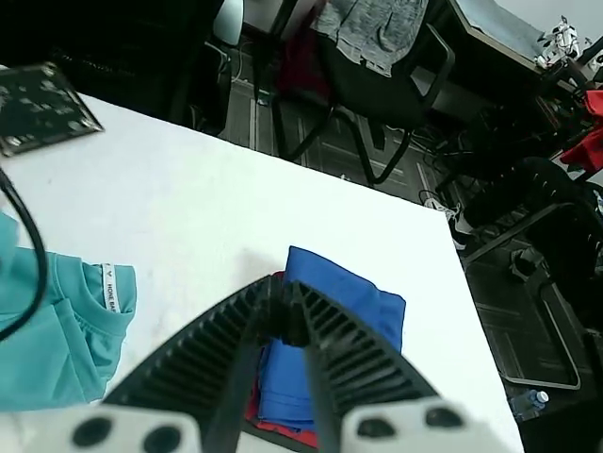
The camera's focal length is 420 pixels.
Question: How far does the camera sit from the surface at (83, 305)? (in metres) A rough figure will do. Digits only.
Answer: 0.4

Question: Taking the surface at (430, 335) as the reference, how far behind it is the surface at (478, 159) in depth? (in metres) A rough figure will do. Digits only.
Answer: 1.6

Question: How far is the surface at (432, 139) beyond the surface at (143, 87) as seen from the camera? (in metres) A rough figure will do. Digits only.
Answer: 1.6

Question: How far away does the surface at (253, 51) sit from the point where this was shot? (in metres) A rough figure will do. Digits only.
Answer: 2.1

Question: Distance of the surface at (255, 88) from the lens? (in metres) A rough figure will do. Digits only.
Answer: 1.9

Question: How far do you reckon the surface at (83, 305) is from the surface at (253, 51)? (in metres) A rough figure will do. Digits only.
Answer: 2.0

